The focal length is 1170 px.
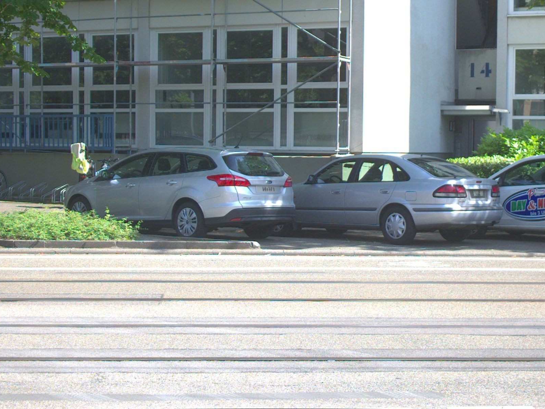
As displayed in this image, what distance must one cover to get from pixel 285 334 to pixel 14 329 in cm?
221

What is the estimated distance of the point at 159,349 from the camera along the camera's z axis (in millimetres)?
8624

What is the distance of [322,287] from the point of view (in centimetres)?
1238

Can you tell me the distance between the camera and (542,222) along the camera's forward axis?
747 inches

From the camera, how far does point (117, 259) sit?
15696mm

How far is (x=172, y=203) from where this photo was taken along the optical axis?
732 inches

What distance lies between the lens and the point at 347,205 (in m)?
19.0

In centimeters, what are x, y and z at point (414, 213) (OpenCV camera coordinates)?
(218, 13, 1803)

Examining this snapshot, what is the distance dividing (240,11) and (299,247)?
11.2 m

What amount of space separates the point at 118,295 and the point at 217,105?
16561 mm

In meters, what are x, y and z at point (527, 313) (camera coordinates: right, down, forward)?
(2.31, 0.98, 10.57)

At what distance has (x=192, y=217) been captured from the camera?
18117 mm

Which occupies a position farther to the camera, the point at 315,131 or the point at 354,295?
the point at 315,131

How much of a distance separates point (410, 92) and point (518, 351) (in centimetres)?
2028

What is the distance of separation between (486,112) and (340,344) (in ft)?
77.0

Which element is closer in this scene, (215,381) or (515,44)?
(215,381)

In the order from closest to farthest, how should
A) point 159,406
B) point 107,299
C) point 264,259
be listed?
1. point 159,406
2. point 107,299
3. point 264,259

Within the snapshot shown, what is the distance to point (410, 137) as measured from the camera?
2874cm

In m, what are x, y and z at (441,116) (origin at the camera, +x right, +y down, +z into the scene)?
(4.53, -2.36, 31.30)

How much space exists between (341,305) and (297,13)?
54.7 feet

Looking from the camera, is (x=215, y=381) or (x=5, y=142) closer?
(x=215, y=381)

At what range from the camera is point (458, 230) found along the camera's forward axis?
1820 centimetres

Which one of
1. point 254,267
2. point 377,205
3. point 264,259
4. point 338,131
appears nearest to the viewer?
point 254,267
